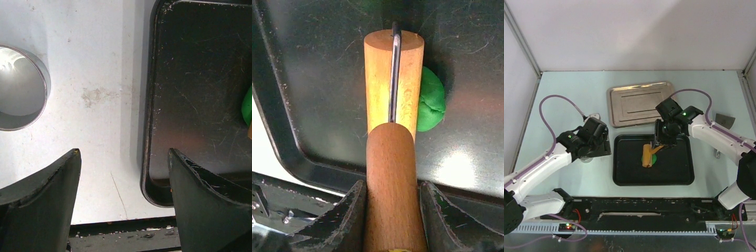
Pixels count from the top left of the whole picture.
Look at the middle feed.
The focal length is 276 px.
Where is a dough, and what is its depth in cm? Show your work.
Pixel: (431, 101)
Endpoints: (429, 129), (435, 75)
Apparent size = sqrt((435 - 429)^2 + (129 - 75)^2) = 54 px
Actual size: about 4.2 cm
Depth = focal length * actual size / apparent size = 276 * 4.2 / 54 = 21.5 cm
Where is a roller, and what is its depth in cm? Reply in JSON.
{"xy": [393, 76], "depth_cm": 16.1}
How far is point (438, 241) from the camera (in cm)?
9.3
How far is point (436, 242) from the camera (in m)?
0.097
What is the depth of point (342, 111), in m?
0.269
